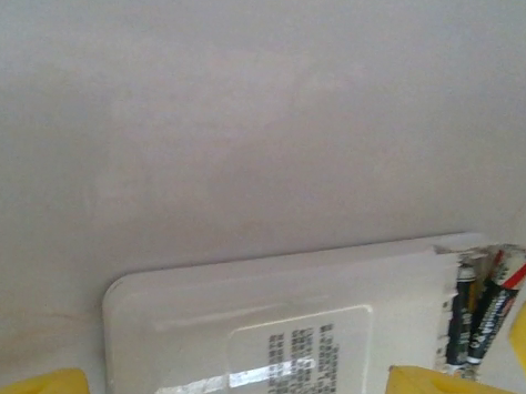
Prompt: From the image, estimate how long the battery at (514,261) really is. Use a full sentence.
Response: In real life, the battery at (514,261) is about 3.9 cm long.

